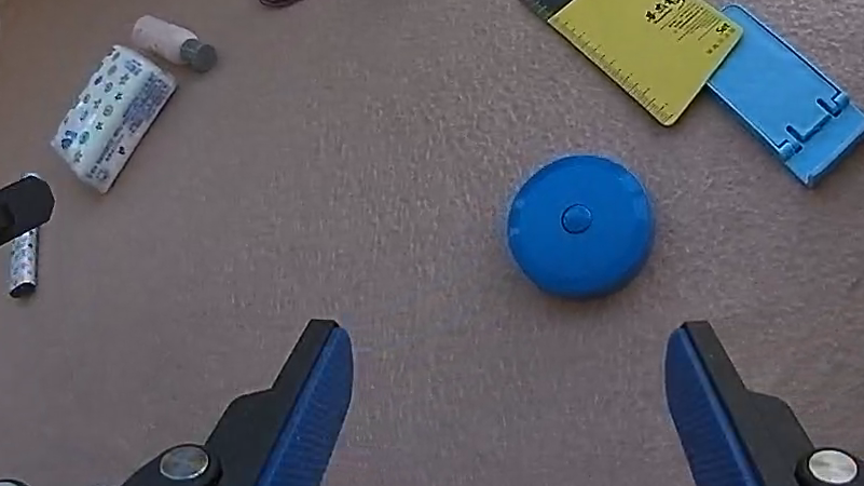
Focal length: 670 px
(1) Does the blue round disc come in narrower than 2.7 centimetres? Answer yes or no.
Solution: No.
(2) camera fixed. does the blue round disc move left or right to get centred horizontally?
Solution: Left.
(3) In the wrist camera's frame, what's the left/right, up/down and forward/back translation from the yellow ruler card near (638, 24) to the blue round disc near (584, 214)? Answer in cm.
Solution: 2.7 centimetres left, 7.3 centimetres down, 3.9 centimetres back.
